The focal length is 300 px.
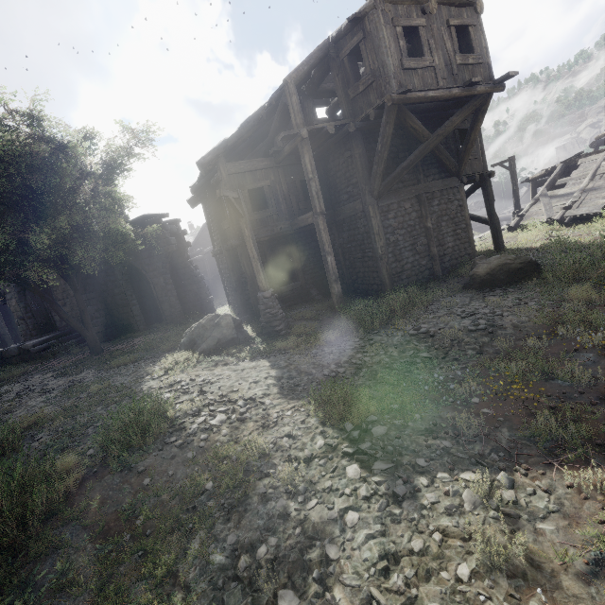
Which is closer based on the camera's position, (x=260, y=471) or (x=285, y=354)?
(x=260, y=471)

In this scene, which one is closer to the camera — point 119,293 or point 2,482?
point 2,482

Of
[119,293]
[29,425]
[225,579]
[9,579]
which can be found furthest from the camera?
[119,293]

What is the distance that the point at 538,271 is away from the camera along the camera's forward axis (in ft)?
32.9

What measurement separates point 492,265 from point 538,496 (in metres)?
8.21

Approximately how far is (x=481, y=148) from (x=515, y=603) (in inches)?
659

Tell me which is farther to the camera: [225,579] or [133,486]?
[133,486]

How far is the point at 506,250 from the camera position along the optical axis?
14766mm

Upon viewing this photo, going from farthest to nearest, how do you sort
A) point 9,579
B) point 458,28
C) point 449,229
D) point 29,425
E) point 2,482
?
point 449,229, point 458,28, point 29,425, point 2,482, point 9,579

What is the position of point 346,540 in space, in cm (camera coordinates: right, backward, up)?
(46, -315, -248)

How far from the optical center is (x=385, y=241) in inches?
473

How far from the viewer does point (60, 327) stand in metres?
19.2

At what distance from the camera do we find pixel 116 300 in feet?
63.3

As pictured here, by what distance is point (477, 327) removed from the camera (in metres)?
7.37

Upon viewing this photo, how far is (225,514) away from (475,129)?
581 inches

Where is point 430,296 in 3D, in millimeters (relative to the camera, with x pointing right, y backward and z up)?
(4403, -10398, 211)

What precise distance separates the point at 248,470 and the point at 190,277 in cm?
1903

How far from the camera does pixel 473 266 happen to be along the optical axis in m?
10.4

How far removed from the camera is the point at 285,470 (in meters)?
4.09

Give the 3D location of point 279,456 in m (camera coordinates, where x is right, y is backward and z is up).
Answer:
(-0.35, -4.62, -2.34)

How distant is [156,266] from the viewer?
1820cm

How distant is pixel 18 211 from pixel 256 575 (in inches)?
614

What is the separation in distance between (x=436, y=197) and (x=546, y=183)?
13.1 meters
